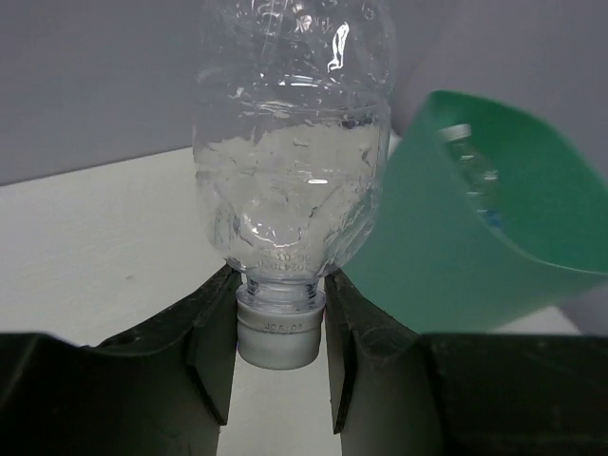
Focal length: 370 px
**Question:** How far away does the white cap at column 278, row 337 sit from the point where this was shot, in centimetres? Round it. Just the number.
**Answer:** 10

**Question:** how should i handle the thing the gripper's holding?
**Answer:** grip it gently by the cap end, since the clear plastic looks thin and could crumple if you squeeze it.

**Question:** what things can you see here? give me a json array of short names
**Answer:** ["clear plastic bottle", "white bottle cap", "green bin", "items inside the bin", "black gripper fingers", "white surface", "grey background"]

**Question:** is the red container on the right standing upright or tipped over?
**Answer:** it's actually green, and it's tilted over to one side.

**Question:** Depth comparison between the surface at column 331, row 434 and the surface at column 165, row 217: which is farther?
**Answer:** surface at column 165, row 217

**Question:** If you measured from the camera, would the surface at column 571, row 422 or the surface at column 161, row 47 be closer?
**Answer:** surface at column 571, row 422

